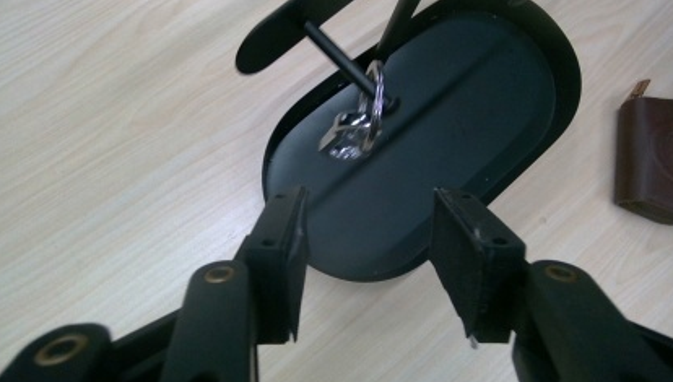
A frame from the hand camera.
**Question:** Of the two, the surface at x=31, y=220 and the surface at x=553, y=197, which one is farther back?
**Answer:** Farther: the surface at x=553, y=197

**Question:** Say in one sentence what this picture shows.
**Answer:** A black gripper is open above a light wood-grain surface, with a dark oval tray holding shiny metal items on a ring and a brown case off to the right.

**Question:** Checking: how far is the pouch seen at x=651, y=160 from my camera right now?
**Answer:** It's 11.5 inches away.

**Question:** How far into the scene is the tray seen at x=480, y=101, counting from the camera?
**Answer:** Somewhere near 12.3 inches.

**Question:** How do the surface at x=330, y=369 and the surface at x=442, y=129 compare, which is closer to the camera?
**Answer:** I'd say the surface at x=330, y=369.

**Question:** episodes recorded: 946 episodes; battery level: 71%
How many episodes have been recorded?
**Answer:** 946 episodes have been recorded.

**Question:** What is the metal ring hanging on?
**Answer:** A thin black peg

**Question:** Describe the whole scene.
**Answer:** Two black gripper fingers reach in from the bottom of the view over a pale wood-grain surface. Beyond them is a dark rounded tray with a black stand, where a ring with shiny metal pieces hangs from a peg. A dark brown object that looks like a leather case is partly visible at the right edge.

